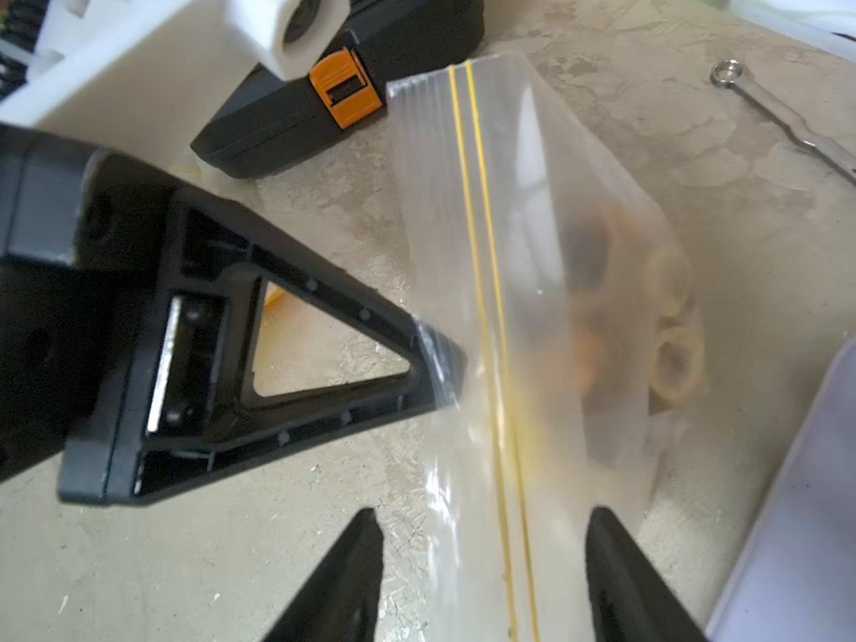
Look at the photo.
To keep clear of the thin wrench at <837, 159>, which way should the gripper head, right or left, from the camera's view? left
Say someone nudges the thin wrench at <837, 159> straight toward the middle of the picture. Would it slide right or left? left
